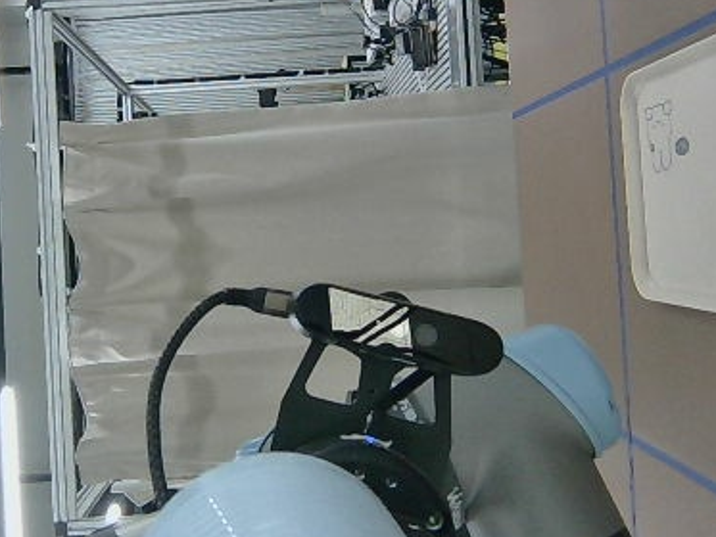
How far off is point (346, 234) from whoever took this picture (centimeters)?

Approx. 196.6 cm

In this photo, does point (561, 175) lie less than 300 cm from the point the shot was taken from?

Yes

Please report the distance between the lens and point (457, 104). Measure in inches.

Approx. 76.9 in

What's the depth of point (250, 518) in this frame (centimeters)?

Approx. 25.6 cm

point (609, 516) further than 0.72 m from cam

No

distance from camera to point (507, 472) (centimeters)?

Approx. 45.2 cm

